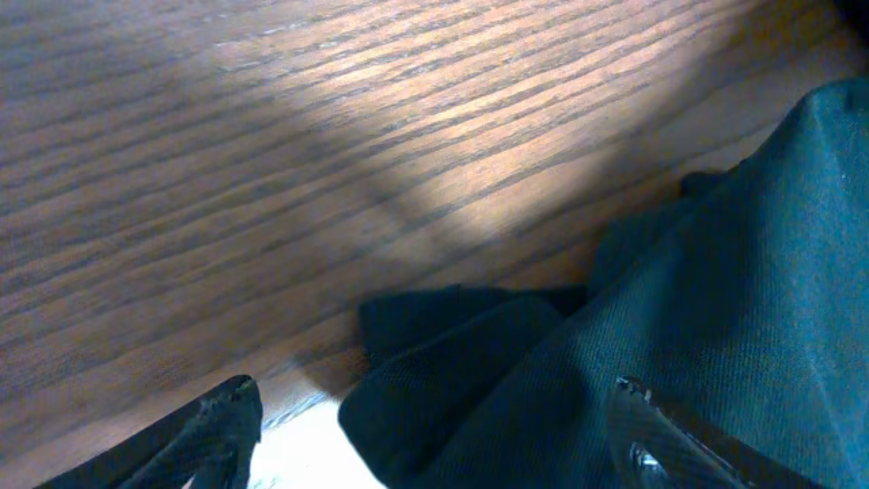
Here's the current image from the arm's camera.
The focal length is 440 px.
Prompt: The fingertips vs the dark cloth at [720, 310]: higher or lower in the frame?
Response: lower

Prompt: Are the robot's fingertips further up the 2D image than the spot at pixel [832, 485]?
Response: yes

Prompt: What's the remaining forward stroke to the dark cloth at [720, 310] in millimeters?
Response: approx. 25 millimeters

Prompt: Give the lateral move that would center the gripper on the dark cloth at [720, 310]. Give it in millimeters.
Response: right: 75 millimeters

